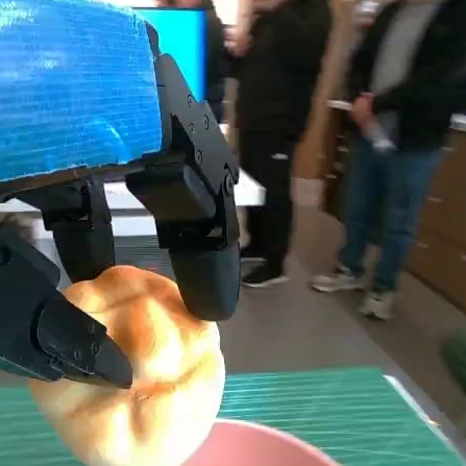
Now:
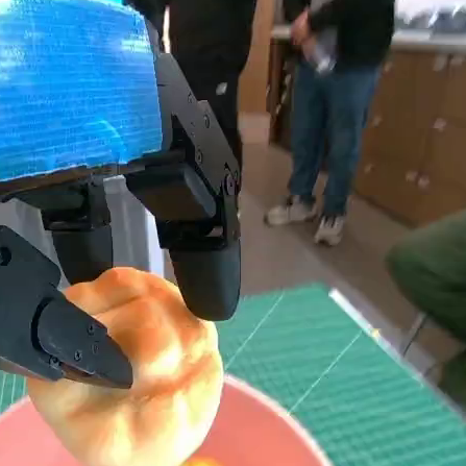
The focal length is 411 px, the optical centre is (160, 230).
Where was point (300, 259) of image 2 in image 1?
[347, 331]
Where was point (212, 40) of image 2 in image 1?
[275, 113]
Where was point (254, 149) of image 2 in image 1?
[305, 215]
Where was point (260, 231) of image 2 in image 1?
[305, 295]
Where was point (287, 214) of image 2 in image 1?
[335, 282]
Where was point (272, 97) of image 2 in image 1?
[325, 164]
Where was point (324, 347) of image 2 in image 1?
[380, 429]
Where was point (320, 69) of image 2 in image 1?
[378, 146]
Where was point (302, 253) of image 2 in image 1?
[349, 325]
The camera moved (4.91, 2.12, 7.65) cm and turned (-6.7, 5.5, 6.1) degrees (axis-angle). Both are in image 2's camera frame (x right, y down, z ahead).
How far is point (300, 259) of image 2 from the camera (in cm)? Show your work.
Same point in image 1: (347, 331)
Lens distortion: small
With the camera's turn undone = (347, 331) rotated by (6.7, -5.5, -6.1) degrees = (305, 261)
Shift in x = 305 - 300 = 5 px, too small to triangulate
Depth by eye: about 186.1 cm
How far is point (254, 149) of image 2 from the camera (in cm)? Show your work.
Same point in image 1: (305, 215)
Lens distortion: small
With the camera's turn undone = (305, 215) rotated by (6.7, -5.5, -6.1) degrees = (259, 155)
Shift in y = 155 - 149 = 6 px, too small to triangulate
Depth by eye: about 339.0 cm
